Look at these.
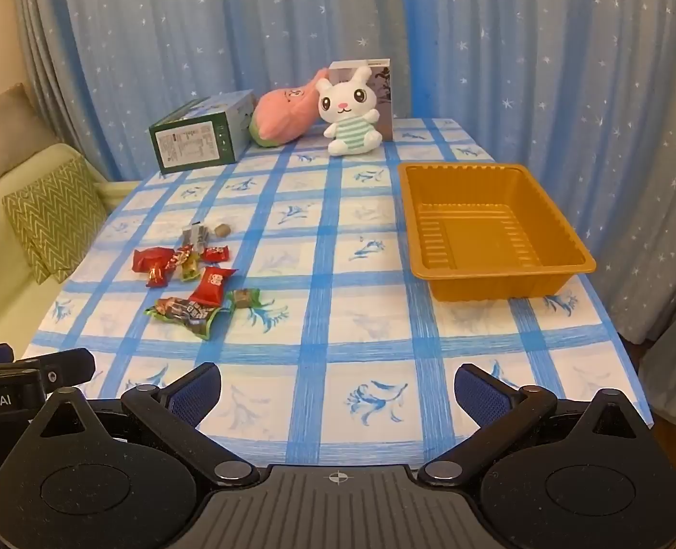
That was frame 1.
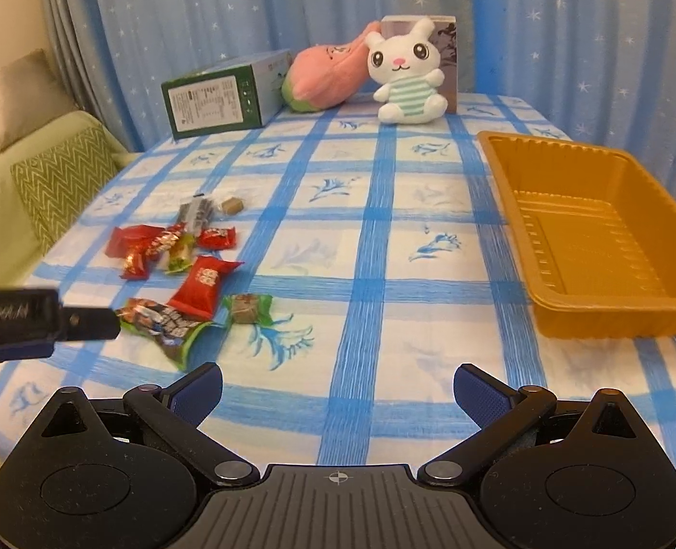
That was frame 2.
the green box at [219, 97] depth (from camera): 23.3 inches
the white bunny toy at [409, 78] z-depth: 20.3 inches
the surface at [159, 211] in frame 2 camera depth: 17.2 inches
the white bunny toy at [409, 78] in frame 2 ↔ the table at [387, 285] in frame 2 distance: 15.7 inches
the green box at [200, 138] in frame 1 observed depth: 29.1 inches
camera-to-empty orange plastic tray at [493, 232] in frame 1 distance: 19.7 inches
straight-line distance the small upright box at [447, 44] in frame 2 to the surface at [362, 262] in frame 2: 18.8 inches
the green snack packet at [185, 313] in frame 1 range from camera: 16.0 inches
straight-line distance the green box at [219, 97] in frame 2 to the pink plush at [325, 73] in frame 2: 8.0 inches
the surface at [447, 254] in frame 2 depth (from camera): 12.5 inches
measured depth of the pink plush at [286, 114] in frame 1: 30.2 inches
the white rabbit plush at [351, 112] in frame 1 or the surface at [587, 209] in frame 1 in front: the white rabbit plush at [351, 112] in frame 1
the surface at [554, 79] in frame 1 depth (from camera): 27.6 inches
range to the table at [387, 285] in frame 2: 11.7 inches
